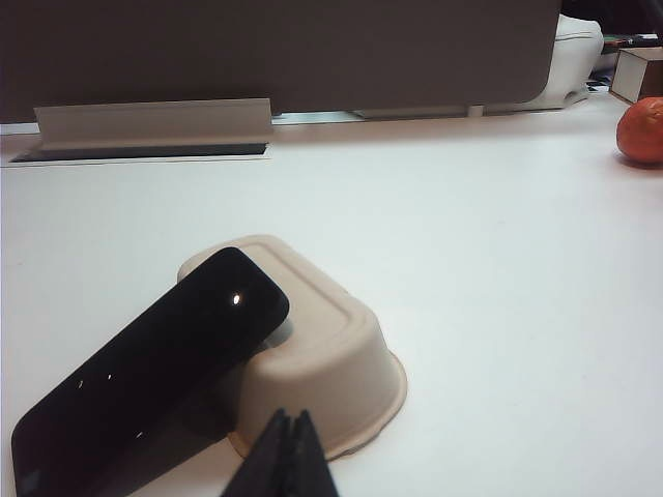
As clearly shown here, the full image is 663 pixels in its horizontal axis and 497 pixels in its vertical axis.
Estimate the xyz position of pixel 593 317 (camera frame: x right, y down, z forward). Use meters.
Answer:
(0.182, 0.050, 0.338)

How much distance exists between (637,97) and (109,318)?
0.833m

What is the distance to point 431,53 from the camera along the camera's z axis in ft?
2.316

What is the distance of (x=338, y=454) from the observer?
0.250 m

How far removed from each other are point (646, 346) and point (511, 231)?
163mm

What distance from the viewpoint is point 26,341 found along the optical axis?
0.346m

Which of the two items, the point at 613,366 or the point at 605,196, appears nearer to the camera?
the point at 613,366

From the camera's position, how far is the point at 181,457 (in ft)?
0.845

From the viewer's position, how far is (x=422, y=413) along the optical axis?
0.897 feet

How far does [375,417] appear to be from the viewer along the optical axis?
26.4 centimetres

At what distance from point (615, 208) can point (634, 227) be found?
0.038 m

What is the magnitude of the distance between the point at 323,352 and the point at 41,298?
0.279 meters

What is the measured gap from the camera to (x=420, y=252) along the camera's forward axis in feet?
1.392

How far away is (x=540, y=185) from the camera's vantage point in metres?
0.531

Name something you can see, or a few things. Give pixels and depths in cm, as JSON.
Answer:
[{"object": "upturned cream-white tray", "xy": [322, 351], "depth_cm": 24.8}]

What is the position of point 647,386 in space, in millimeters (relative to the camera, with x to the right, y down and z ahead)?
(185, 83, 281)

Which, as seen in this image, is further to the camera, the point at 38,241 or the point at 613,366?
the point at 38,241

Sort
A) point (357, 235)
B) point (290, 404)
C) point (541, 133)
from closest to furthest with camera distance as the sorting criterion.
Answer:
point (290, 404)
point (357, 235)
point (541, 133)
